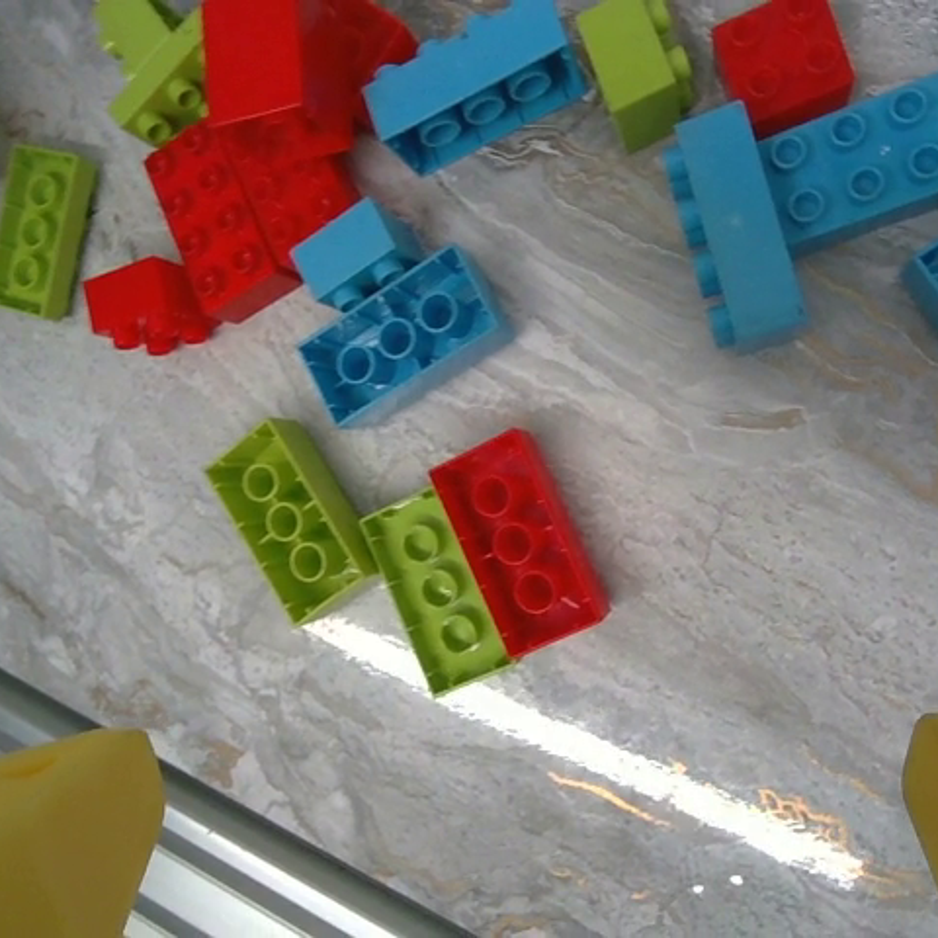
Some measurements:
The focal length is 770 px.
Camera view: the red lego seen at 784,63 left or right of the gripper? Right.
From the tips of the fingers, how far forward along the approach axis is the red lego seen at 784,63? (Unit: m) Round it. Approx. 0.17m.
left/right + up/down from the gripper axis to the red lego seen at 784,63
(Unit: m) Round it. Right: 0.07m and up: 0.08m.
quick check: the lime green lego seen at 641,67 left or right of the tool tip Right.
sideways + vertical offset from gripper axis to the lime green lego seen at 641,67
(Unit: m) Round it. Right: 0.03m and up: 0.08m.
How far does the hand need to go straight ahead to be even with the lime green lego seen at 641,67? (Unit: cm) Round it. Approx. 17cm.
